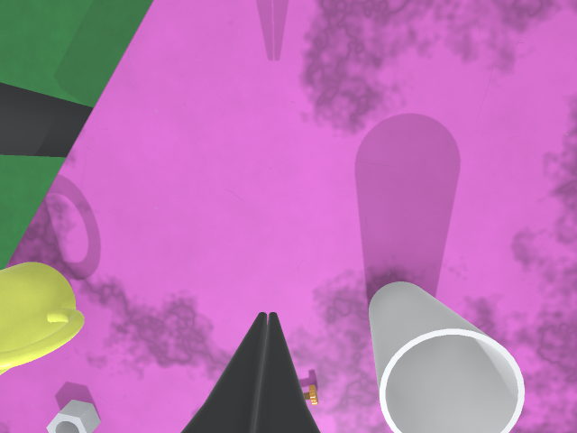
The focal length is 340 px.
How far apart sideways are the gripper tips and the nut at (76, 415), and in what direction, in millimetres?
left 169 millimetres
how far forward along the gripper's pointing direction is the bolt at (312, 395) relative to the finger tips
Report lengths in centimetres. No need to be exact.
10 centimetres
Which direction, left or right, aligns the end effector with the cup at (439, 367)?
right
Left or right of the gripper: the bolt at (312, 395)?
right
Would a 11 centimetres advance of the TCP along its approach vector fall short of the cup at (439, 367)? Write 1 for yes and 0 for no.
0
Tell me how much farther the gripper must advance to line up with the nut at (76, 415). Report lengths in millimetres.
106 millimetres
